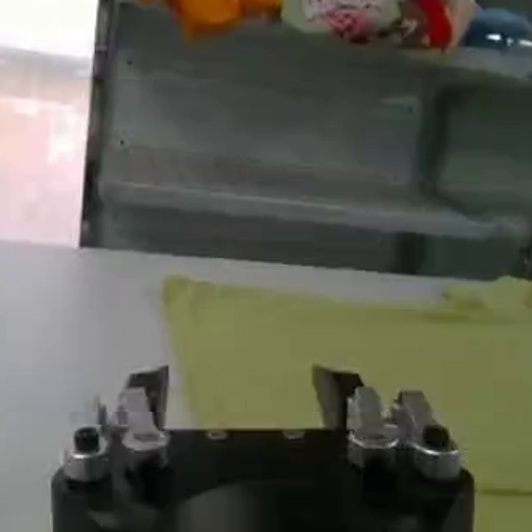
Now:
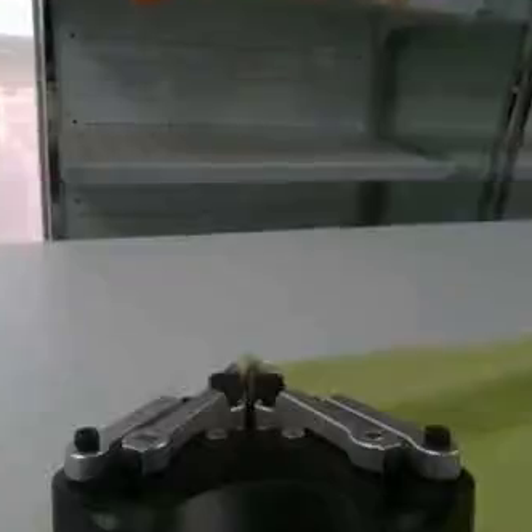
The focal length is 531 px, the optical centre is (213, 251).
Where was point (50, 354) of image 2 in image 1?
[16, 340]
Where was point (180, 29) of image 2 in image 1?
[232, 66]
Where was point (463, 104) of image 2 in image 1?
[513, 167]
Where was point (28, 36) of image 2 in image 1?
[91, 59]
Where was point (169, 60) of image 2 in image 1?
[218, 94]
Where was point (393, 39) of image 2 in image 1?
[444, 95]
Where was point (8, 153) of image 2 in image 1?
[59, 166]
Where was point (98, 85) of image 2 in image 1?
[148, 111]
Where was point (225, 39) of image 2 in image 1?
[275, 79]
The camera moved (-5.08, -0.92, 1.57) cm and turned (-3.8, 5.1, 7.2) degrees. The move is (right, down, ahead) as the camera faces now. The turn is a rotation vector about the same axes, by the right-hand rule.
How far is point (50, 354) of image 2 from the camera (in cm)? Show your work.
Match in image 1: (16, 340)
Lens distortion: small
With the camera's turn undone = (16, 340) rotated by (3.8, -5.1, -7.2) degrees = (-26, 334)
Disparity in x = -26 - 50 = -76 px
Pixels from centre = -26 - 213 = -239 px
Depth = (focal length * move right - pixels from centre * move ahead) / disparity = (531 * (-5.08) - (-239) * 1.57) / (-76) = (-2697.48 - (-375.23)) / (-76) = -2322.25 / (-76) = 30.6 cm
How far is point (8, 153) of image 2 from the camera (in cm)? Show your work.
Match in image 1: (59, 166)
Lens distortion: small
With the camera's turn undone = (59, 166) rotated by (3.8, -5.1, -7.2) degrees = (-8, 150)
Disparity in x = -8 - 8 = -16 px
Pixels from centre = -8 - 213 = -221 px
Depth = (focal length * move right - pixels from centre * move ahead) / disparity = (531 * (-5.08) - (-221) * 1.57) / (-16) = (-2697.48 - (-346.97)) / (-16) = -2350.51 / (-16) = 146.9 cm
